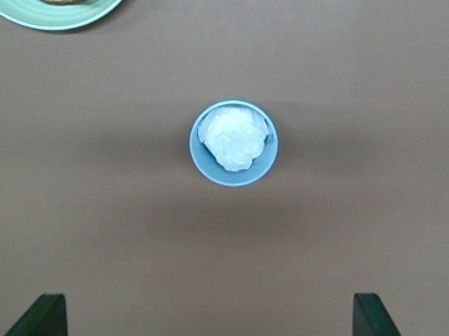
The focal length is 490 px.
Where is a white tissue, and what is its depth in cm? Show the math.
Pixel: (233, 133)
Edge pixels: (212, 111), (256, 155)
Span in pixels = sqrt((256 - 212)**2 + (155 - 111)**2) = 62 px
True span ~ 6.4 cm
Depth = focal length * true span / span in pixels = 490 * 6.4 / 62 = 50.6 cm
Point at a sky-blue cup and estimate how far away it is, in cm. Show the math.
Pixel: (203, 158)
Edge pixels: (190, 142), (277, 142)
Span in pixels = 277 - 190 = 87 px
True span ~ 9.0 cm
Depth = focal length * true span / span in pixels = 490 * 9.0 / 87 = 50.7 cm
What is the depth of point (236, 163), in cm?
49.0
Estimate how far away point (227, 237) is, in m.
0.565
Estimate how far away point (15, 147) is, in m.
0.547
